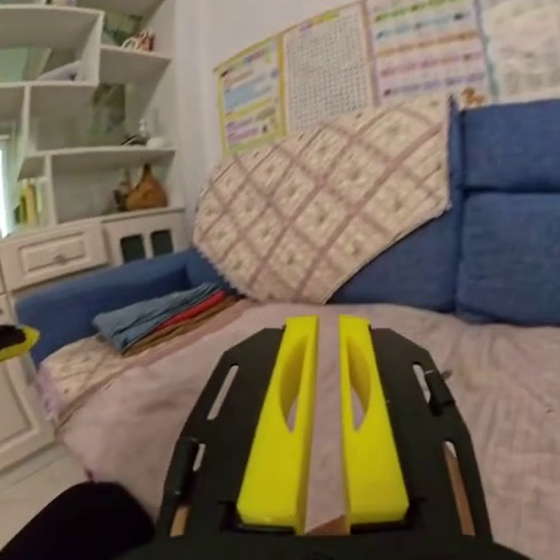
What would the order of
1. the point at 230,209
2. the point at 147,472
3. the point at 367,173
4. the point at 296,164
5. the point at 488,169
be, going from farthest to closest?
the point at 230,209
the point at 296,164
the point at 367,173
the point at 488,169
the point at 147,472

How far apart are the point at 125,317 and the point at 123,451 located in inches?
25.54

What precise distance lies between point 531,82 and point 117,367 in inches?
68.91

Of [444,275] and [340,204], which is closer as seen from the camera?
[444,275]

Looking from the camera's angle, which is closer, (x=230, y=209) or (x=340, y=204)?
(x=340, y=204)

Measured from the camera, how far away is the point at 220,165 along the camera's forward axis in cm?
150.6

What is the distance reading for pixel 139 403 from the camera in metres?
0.626

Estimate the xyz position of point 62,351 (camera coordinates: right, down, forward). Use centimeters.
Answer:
(-84.7, 23.9, 109.2)

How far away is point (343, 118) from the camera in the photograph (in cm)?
105.0

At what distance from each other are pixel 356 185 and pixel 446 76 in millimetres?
756

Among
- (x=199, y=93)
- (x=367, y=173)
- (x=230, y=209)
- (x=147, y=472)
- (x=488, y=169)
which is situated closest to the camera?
(x=147, y=472)

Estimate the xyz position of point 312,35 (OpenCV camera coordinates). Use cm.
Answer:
(10.8, -131.9, 148.2)

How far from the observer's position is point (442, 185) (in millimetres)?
820

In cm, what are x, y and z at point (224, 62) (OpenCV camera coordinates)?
(-42.5, -144.4, 192.9)

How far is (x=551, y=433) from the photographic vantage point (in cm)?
31.3

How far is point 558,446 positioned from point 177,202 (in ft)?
7.321

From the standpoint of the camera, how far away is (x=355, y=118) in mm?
1017

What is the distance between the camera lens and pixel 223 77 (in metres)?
1.954

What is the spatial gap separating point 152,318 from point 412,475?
1.117 m

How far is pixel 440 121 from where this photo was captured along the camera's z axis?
2.767 ft

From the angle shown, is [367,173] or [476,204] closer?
[476,204]

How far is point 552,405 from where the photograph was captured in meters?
0.365

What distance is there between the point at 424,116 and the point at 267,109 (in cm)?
112.5
